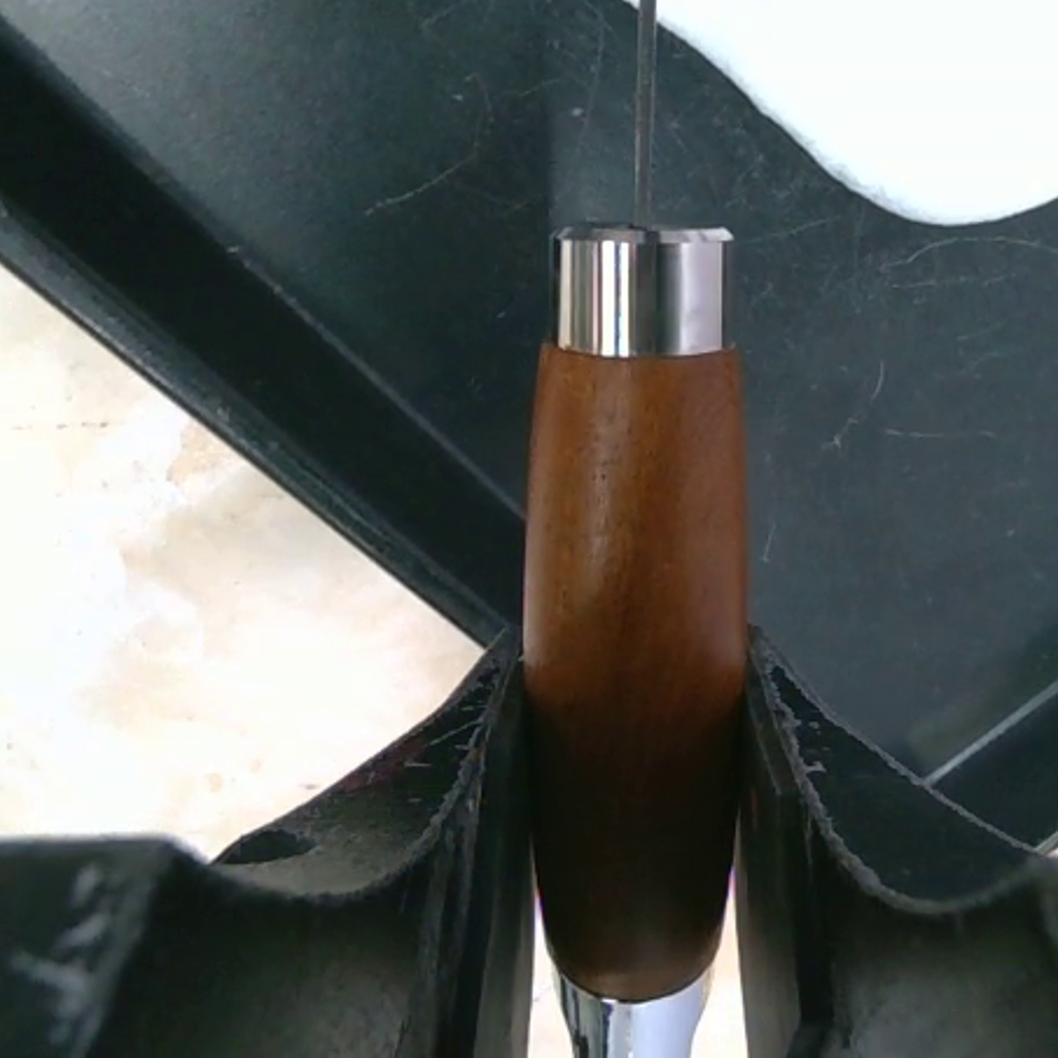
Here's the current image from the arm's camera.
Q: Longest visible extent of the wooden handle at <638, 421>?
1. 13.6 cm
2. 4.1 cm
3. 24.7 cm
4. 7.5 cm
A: 4
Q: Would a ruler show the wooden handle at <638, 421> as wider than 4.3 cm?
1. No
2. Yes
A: 1
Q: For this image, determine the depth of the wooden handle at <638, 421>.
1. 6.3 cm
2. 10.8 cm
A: 2
